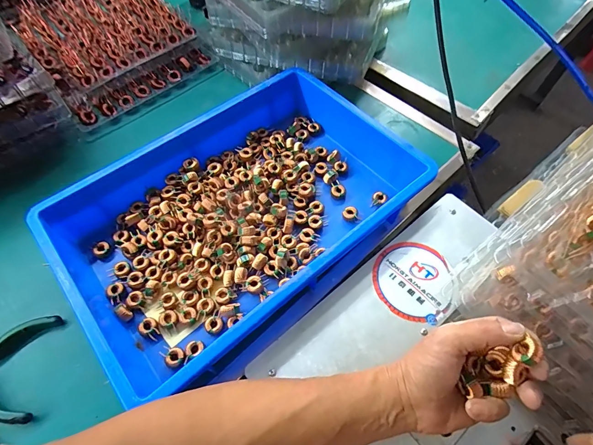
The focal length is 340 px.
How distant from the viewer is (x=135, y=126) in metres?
0.616

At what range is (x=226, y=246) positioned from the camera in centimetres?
43.7

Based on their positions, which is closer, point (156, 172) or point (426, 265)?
point (426, 265)

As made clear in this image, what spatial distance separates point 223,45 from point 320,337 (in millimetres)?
550

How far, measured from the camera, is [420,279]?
40.4 centimetres

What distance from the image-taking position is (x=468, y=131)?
0.604 meters

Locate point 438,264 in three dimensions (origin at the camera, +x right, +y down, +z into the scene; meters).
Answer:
(0.171, 0.051, 0.414)

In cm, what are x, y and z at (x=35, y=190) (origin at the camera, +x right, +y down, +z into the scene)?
(-40.9, -5.0, 53.9)

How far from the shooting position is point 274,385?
314 mm

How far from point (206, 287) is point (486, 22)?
33.91 inches

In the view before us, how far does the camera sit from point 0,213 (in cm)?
51.2

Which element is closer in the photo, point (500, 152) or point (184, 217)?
point (184, 217)

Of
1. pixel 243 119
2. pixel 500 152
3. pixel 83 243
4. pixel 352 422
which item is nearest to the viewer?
pixel 352 422

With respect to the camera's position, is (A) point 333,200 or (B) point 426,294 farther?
(A) point 333,200

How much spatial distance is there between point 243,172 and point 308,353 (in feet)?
0.895

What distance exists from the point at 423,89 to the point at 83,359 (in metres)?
0.722

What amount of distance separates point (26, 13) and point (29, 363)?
65.7 cm

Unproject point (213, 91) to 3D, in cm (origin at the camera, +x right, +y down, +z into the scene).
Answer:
(-15.9, -25.2, 66.0)

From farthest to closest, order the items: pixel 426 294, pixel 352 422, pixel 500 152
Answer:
pixel 500 152 → pixel 426 294 → pixel 352 422

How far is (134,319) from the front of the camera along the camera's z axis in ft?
1.353

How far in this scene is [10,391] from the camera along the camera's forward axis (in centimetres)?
38.1

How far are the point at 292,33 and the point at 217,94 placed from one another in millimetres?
185

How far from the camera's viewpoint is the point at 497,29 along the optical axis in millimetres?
797
